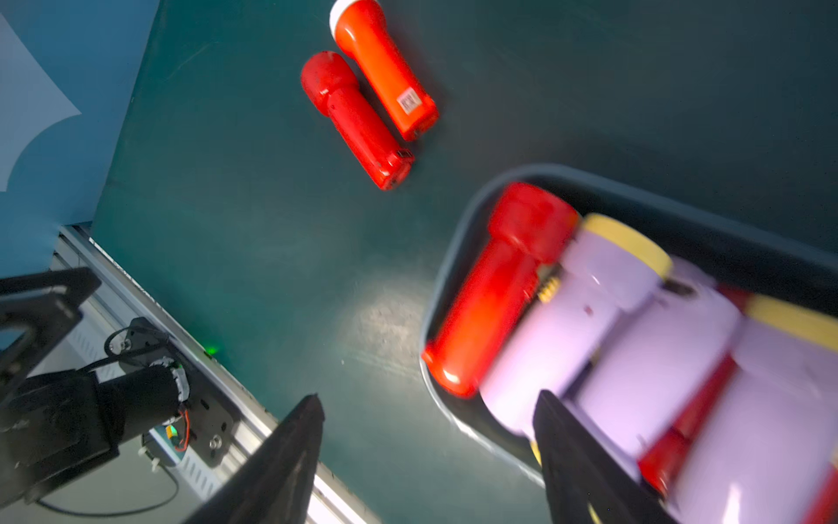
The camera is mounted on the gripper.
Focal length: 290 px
At what distance from the camera does the red flashlight near (330, 82) appear? (in millimeters) A rough figure will do. 249
What's the red flashlight near (330, 82)'s width? (in millimeters) A rough figure will do. 34
